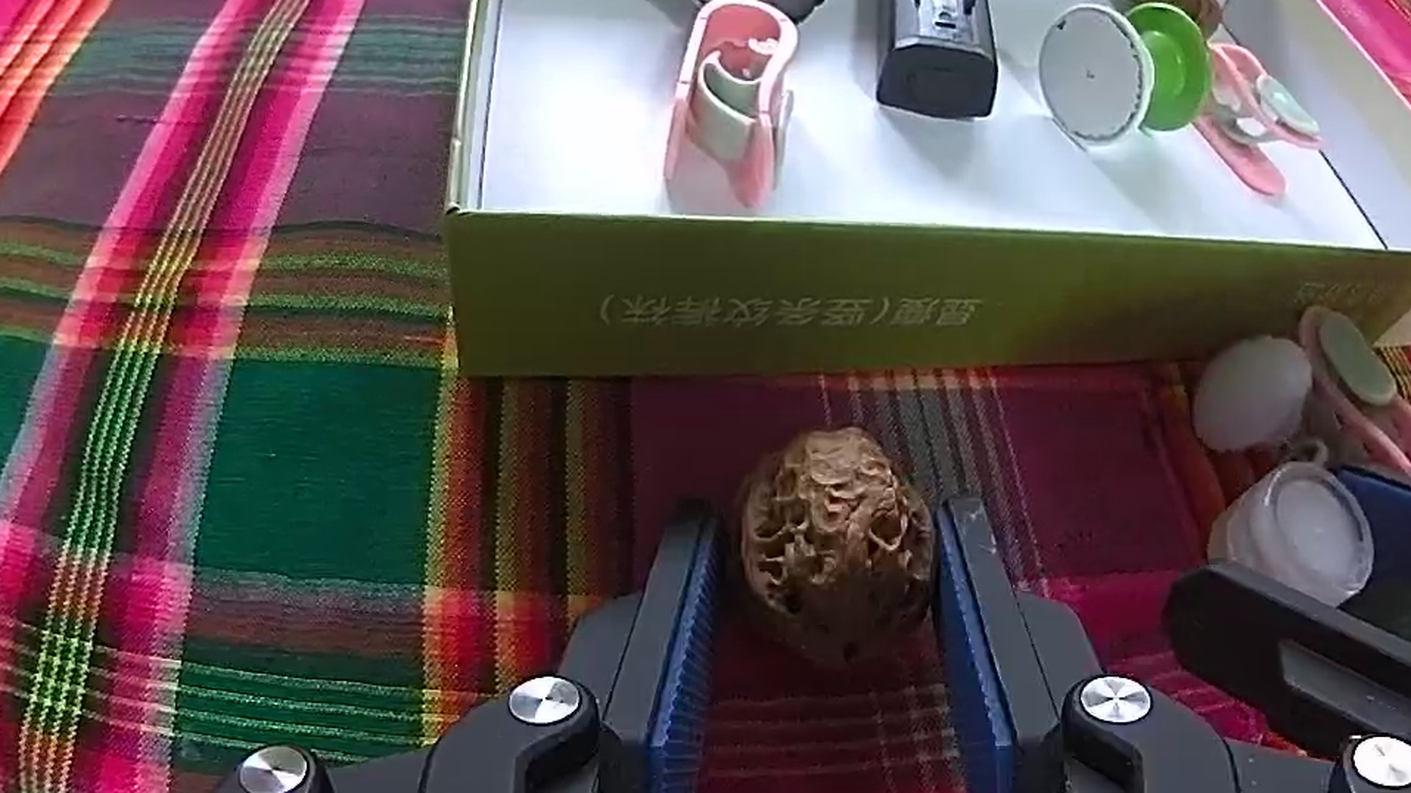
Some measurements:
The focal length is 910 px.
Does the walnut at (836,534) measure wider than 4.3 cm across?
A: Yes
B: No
B
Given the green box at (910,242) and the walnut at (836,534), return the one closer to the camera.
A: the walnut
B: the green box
A
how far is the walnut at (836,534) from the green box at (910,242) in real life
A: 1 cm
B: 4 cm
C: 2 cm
B
